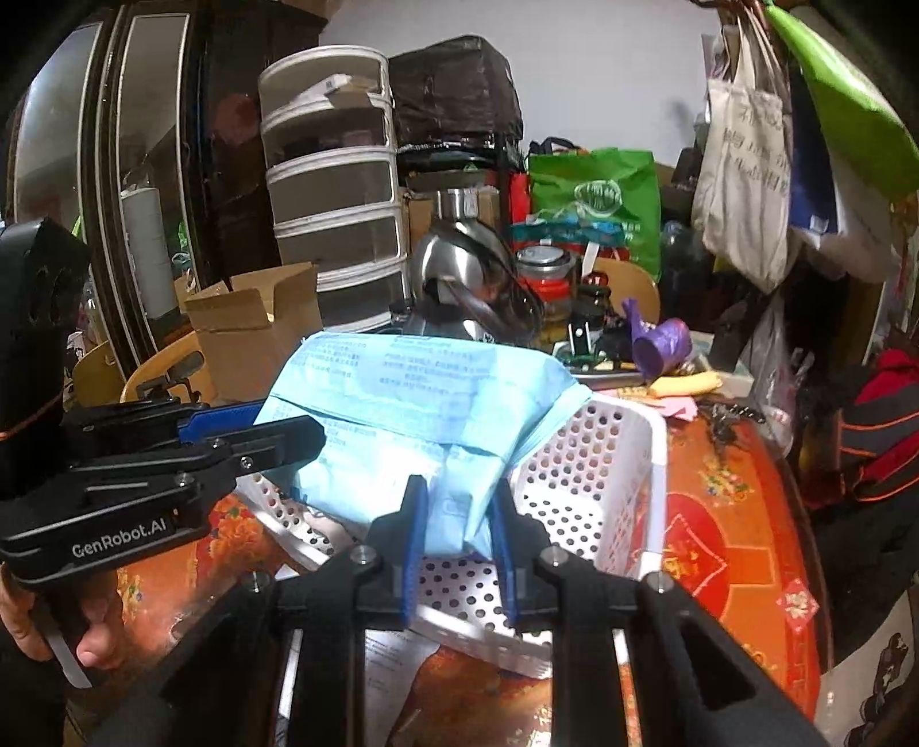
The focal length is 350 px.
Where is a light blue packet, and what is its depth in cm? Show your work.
Location: (454, 413)
Edges: (364, 526), (456, 340)
Span in pixels = sqrt((456 - 364)^2 + (526 - 340)^2) = 208 px
True span: about 7.4 cm
Depth = focal length * true span / span in pixels = 350 * 7.4 / 208 = 12.5 cm
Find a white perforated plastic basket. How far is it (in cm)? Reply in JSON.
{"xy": [598, 473], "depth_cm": 29.3}
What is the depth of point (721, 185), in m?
0.42
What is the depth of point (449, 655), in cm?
20.9
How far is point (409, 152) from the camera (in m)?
0.79
